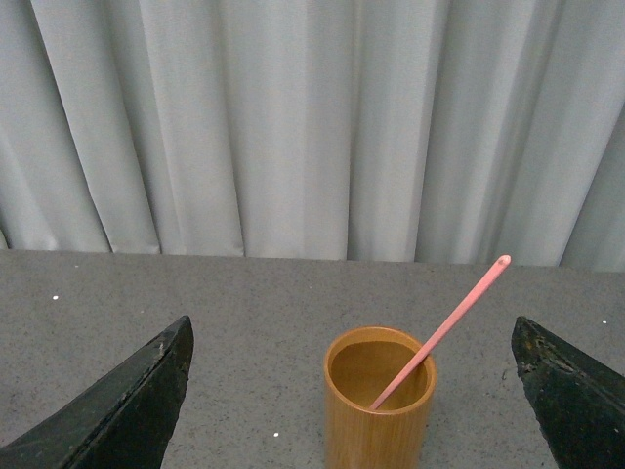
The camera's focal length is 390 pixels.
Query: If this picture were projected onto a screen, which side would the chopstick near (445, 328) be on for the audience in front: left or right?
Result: Right.
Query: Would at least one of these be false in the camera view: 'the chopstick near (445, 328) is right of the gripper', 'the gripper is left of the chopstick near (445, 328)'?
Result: No.
